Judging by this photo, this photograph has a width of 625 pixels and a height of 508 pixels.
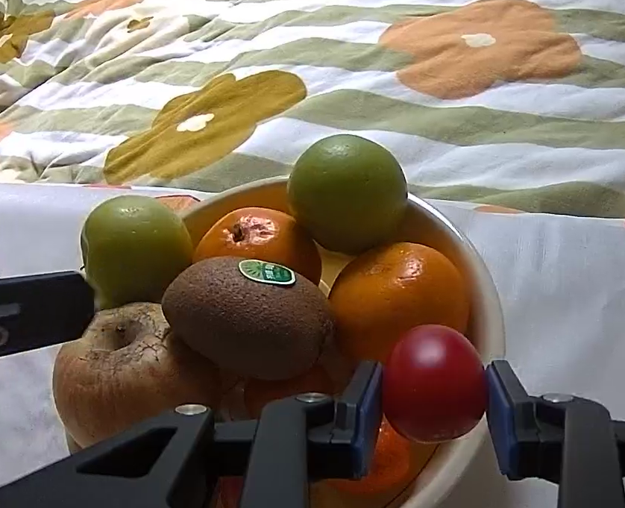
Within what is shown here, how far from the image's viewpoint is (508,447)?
0.305 ft

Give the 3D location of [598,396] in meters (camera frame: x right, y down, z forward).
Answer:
(0.117, 0.061, 0.205)

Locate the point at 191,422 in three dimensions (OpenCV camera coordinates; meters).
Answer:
(-0.022, 0.029, 0.092)

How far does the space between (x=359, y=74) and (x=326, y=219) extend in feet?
1.788

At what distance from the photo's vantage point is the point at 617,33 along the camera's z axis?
0.667 m

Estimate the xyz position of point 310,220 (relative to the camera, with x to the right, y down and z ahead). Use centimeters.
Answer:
(-0.1, -1.4, 24.1)

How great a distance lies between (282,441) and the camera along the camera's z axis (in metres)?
0.085

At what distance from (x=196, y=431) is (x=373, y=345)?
12.7 centimetres

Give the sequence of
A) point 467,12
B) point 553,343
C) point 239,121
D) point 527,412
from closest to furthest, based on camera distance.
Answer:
1. point 527,412
2. point 553,343
3. point 239,121
4. point 467,12

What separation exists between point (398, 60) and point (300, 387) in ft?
2.050

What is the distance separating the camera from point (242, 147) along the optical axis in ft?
2.153

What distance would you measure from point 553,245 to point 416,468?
13.6 cm

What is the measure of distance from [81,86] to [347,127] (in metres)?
0.626

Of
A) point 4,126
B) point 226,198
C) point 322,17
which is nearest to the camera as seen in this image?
point 226,198

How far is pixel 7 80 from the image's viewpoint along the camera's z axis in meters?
1.055

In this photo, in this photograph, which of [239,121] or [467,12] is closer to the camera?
[239,121]

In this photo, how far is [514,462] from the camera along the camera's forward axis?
0.091 meters

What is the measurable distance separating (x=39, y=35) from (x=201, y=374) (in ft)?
4.136

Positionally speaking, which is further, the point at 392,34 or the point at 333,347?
the point at 392,34

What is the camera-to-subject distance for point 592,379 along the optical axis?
210mm

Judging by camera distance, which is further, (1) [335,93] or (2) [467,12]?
(2) [467,12]

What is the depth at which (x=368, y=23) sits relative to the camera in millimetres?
821

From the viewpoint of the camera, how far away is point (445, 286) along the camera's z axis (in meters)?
0.208
